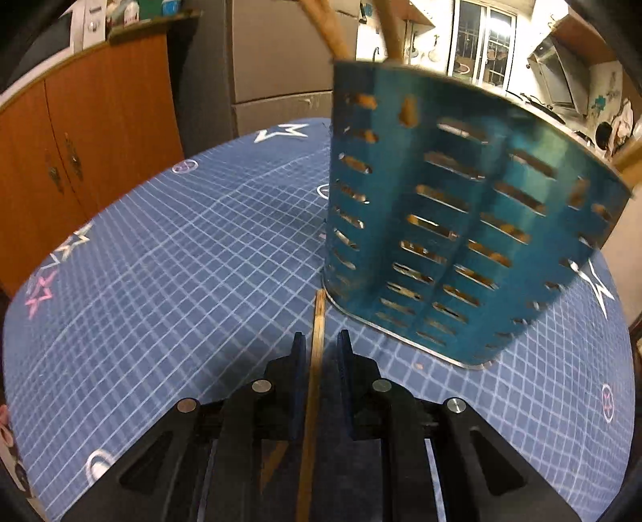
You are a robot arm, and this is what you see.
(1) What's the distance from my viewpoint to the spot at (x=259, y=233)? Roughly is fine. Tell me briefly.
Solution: It's about 21 cm away.
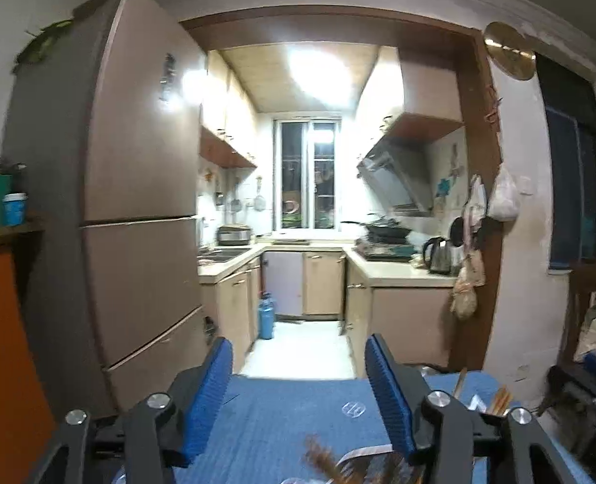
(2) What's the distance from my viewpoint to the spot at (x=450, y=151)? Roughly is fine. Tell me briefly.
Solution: It's about 163 cm away.
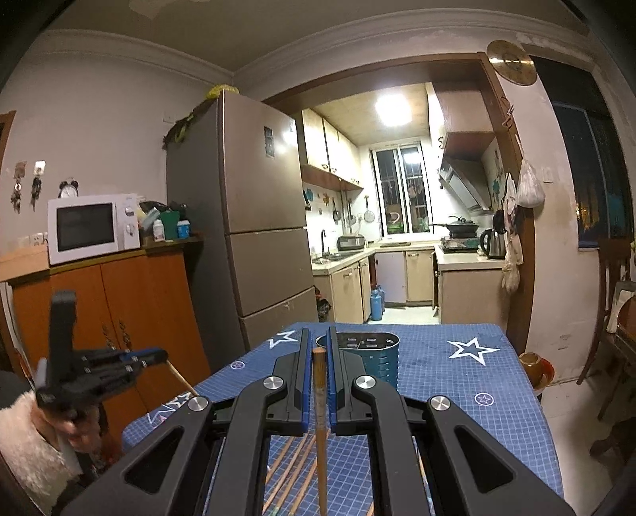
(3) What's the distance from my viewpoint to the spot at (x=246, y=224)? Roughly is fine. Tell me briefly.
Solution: It's about 102 cm away.
